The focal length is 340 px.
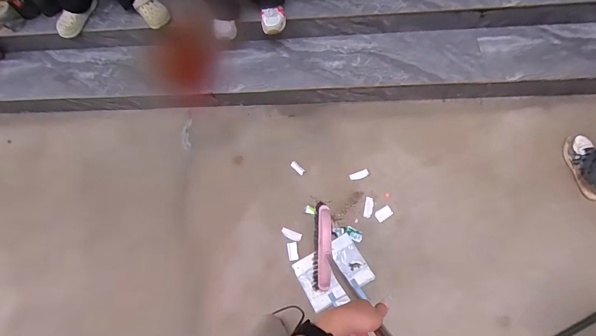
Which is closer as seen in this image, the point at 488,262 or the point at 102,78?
the point at 488,262

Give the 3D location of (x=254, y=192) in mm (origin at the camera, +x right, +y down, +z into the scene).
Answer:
(-185, 107, 1450)

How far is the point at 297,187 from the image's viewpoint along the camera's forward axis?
1.423 m

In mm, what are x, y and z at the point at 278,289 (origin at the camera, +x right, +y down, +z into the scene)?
(-71, 446, 1235)

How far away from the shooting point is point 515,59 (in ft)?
4.673

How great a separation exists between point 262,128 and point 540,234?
47.05 inches

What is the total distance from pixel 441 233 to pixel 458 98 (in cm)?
59.9

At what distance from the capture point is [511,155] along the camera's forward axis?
1.373 metres

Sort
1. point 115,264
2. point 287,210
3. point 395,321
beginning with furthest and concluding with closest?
1. point 115,264
2. point 287,210
3. point 395,321

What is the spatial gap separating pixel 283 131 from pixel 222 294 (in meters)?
0.721

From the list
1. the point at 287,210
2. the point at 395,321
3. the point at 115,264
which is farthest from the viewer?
the point at 115,264

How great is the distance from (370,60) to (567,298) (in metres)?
1.173

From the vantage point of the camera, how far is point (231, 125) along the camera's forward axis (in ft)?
5.091

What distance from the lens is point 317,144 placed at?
4.819 feet

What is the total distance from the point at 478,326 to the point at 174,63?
1.650 meters

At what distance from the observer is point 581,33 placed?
1446 mm

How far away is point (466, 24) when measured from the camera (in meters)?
1.471

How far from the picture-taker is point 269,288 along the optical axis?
1.232 meters

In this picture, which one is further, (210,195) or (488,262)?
(210,195)

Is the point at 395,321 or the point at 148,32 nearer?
the point at 395,321

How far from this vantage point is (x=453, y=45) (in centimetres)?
147.8

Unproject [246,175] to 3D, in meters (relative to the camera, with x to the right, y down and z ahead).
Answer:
(-0.226, 0.032, 1.478)

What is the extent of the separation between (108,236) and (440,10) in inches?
70.95
